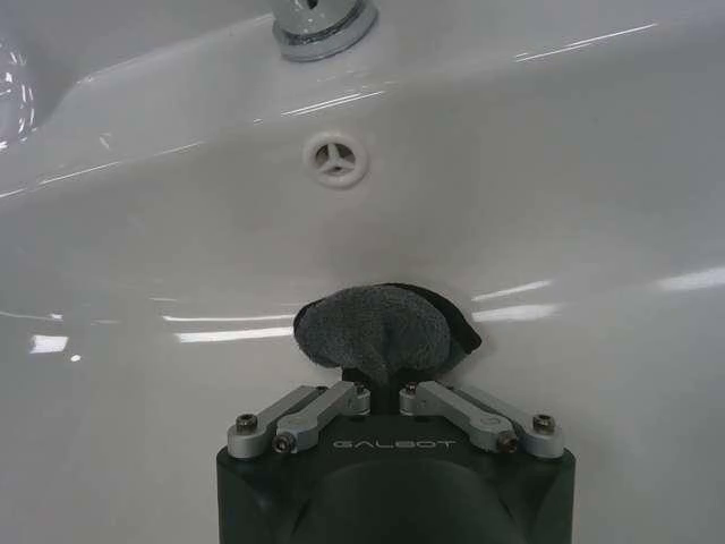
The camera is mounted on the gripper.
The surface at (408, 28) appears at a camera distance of 0.195 meters.
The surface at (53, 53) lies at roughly 0.252 meters from the camera.
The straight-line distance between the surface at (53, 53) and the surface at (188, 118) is 0.111 meters.
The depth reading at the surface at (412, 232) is 0.220 meters.
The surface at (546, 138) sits 0.183 meters from the camera.
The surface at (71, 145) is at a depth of 0.240 meters.
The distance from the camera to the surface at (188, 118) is 0.216 meters.
